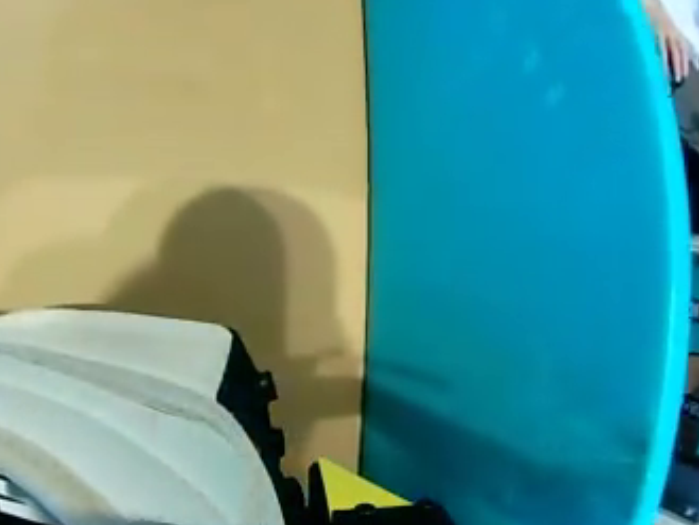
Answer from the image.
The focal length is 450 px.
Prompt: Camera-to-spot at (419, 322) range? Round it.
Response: about 15 cm

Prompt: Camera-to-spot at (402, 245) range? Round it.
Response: about 17 cm

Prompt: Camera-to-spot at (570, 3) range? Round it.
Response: about 8 cm

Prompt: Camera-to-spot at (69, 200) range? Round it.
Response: about 15 cm

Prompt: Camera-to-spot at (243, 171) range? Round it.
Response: about 17 cm

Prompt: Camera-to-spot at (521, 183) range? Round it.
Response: about 11 cm

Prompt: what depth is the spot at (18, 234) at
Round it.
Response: about 14 cm

